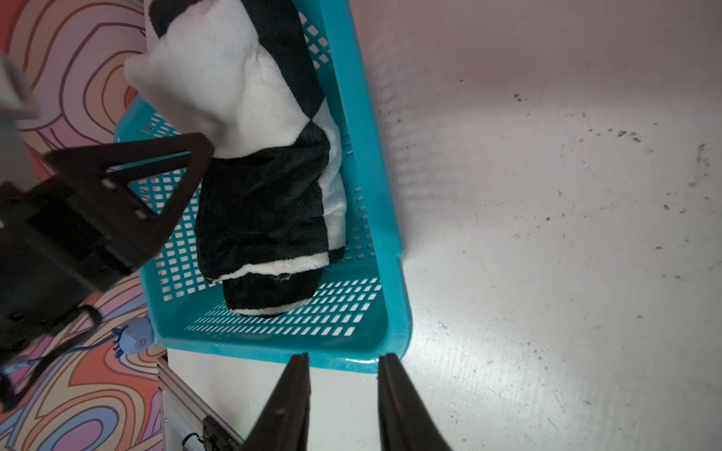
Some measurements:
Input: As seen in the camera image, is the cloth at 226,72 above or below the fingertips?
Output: Above
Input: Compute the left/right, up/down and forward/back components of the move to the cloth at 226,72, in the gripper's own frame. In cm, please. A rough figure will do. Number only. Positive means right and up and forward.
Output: -9, 10, 15
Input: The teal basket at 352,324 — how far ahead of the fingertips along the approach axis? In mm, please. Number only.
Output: 75
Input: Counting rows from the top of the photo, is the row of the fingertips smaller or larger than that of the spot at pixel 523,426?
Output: Smaller
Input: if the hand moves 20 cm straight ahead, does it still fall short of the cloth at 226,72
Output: No
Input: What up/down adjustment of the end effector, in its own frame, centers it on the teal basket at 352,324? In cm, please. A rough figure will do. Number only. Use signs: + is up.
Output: -6
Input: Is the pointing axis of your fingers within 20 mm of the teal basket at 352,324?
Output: No
